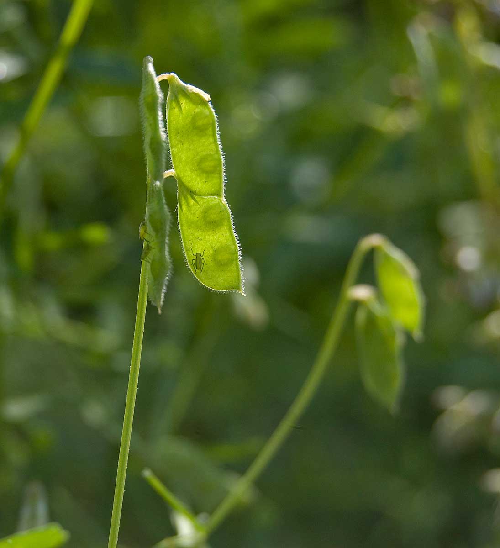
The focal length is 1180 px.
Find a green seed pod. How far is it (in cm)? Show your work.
Position in the image: (155, 188)
Edge pixels: (148, 57), (159, 311)
Span in the image = √((159 - 148)² + (311 - 57)²) = 254 px
Actual span ≈ 2.9 cm
Distance = focal length · actual span / span in the image = 1180 · 2.9 / 254 = 13.5 cm
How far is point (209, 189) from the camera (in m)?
0.144
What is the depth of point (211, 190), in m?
0.144
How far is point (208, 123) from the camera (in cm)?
14.4
